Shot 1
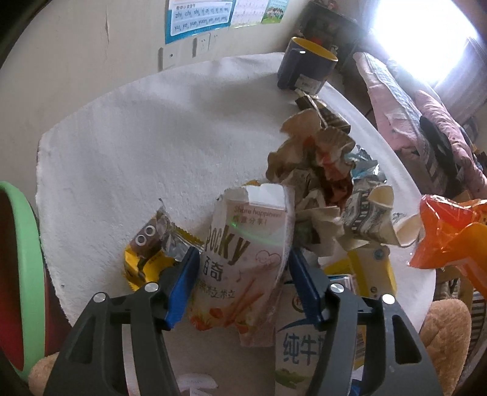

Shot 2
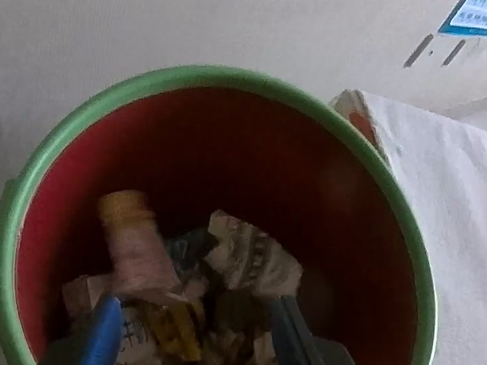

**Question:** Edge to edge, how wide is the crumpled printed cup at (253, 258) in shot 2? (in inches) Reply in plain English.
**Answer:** 1.9 inches

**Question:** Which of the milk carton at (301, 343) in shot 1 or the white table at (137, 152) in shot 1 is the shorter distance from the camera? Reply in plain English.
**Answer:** The milk carton is closest.

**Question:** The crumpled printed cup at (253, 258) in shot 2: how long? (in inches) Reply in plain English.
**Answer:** Looks like 2.8 inches.

